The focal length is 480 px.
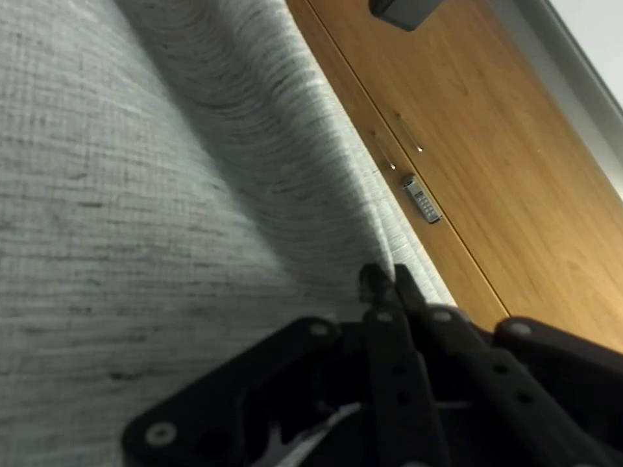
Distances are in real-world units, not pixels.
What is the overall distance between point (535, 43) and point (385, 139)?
0.380 meters

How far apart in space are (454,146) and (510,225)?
22.9cm

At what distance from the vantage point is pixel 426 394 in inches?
3.59

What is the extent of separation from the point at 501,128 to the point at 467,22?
24.9 centimetres

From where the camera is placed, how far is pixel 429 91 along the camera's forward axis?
1.152m

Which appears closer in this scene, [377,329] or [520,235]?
[377,329]

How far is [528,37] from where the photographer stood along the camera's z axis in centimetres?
104.9

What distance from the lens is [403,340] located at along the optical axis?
0.113 meters

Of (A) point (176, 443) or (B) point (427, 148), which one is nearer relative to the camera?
(A) point (176, 443)

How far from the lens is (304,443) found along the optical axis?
116mm

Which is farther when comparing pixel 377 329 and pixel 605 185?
pixel 605 185

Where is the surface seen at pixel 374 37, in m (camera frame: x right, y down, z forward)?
(0.152, -0.481, 1.175)

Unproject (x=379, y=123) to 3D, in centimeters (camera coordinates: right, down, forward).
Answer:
(17.2, -27.9, 121.4)

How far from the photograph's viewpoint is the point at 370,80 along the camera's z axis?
120.1 cm

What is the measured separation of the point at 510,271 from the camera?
116.4cm

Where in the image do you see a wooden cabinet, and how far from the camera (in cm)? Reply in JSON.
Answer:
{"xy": [533, 161], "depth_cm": 109.8}

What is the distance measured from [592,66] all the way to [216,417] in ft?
3.824

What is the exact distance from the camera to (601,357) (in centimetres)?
11.0

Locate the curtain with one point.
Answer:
(71, 213)
